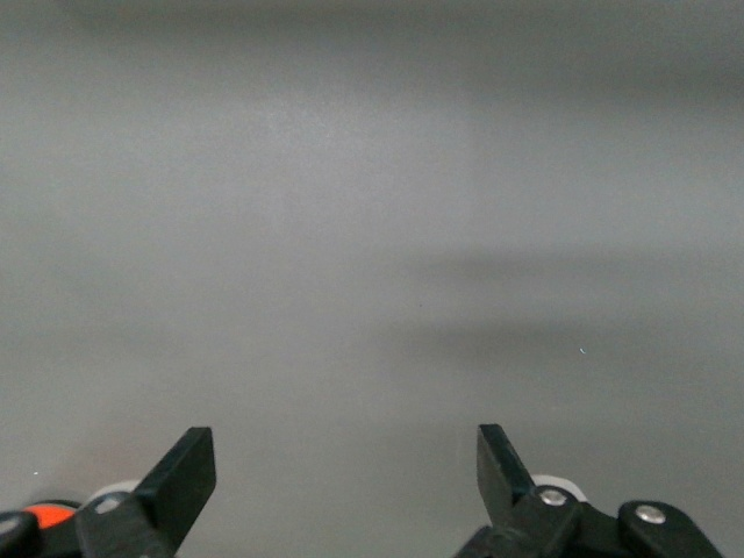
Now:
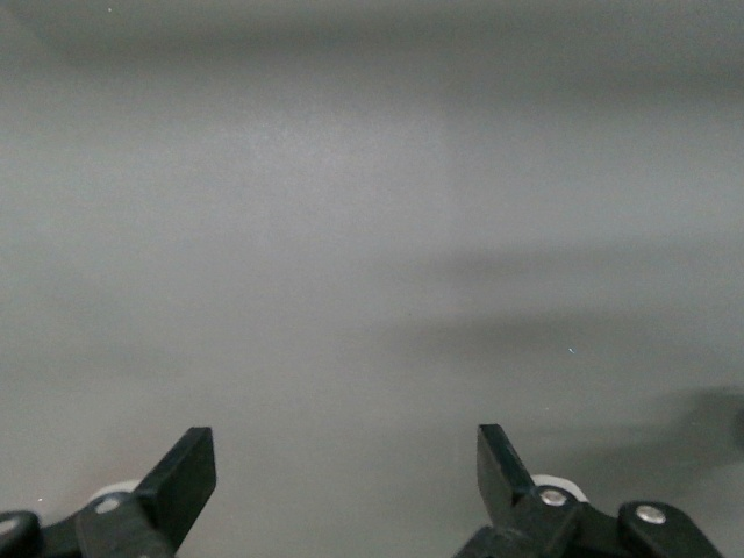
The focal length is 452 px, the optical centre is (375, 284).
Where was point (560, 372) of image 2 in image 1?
[570, 372]
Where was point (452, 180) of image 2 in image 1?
[473, 171]
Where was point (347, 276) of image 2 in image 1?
[359, 263]
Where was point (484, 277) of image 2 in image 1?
[499, 271]
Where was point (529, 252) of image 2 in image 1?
[547, 249]
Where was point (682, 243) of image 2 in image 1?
[704, 247]
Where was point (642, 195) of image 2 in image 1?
[665, 196]
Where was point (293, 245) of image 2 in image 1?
[306, 229]
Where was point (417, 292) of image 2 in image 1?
[430, 283]
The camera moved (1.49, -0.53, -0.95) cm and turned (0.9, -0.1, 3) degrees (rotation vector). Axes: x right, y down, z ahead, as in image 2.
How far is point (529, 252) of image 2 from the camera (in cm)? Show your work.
Same point in image 1: (547, 249)
Lens distortion: small
With the camera's turn undone = (547, 249) rotated by (-0.9, 0.1, -3) degrees = (546, 247)
Parallax in x = 546 − 529 = 17 px
Pixels from centre = 546 − 375 = 171 px
Depth = (focal length × move right − pixels from centre × move ahead) / parallax = (452 × 1.49 − 171 × (-0.95)) / 17 = (673.48 − (-162.45)) / 17 = 835.93 / 17 = 49.2 cm
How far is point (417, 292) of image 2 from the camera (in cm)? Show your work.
Same point in image 1: (430, 283)
Lens distortion: small
With the camera's turn undone = (430, 283) rotated by (-0.9, 0.1, -3) degrees = (431, 287)
Parallax in x = 431 − 417 = 14 px
Pixels from centre = 431 − 375 = 56 px
Depth = (focal length × move right − pixels from centre × move ahead) / parallax = (452 × 1.49 − 56 × (-0.95)) / 14 = (673.48 − (-53.2)) / 14 = 726.68 / 14 = 51.9 cm
